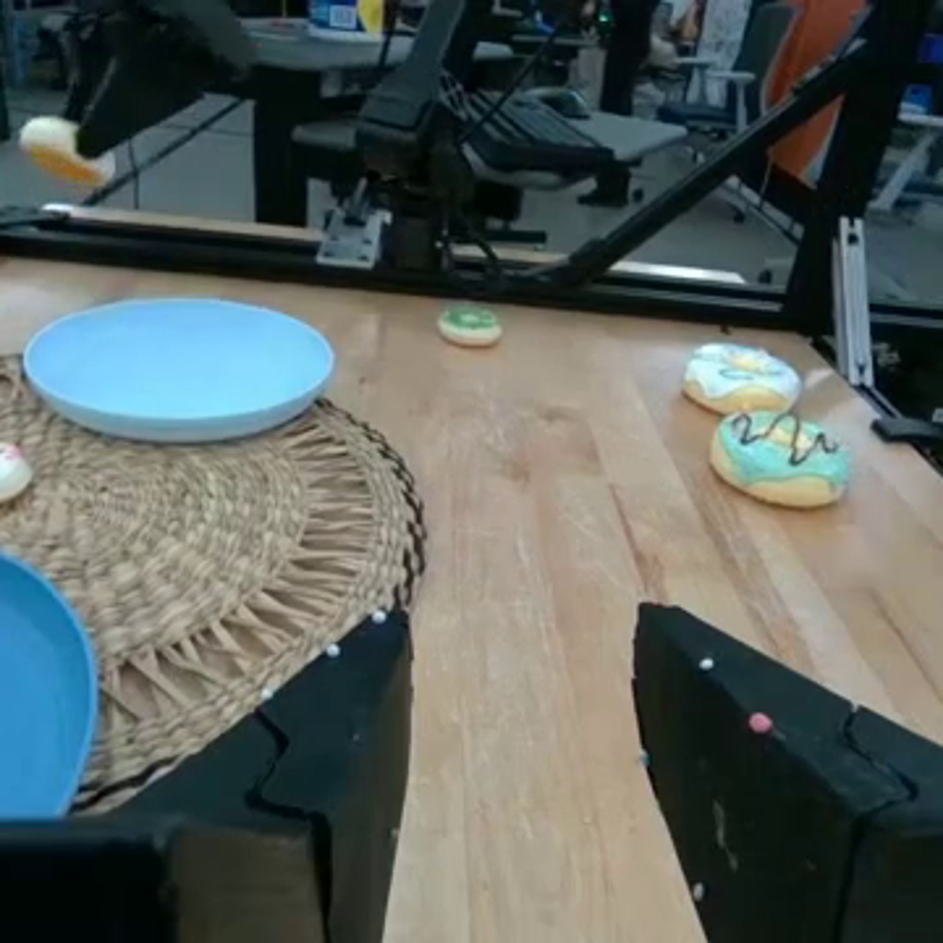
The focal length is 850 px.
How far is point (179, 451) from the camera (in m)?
0.468
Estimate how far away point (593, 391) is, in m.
0.607
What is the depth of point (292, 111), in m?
1.033
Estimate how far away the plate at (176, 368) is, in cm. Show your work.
Real size ≈ 17.8 cm
Edges: (27, 370), (331, 370)
Size in the image = 331 - 27 = 304 px
Depth = focal length * real size / size in the image = 850 * 17.8 / 304 = 49.8 cm
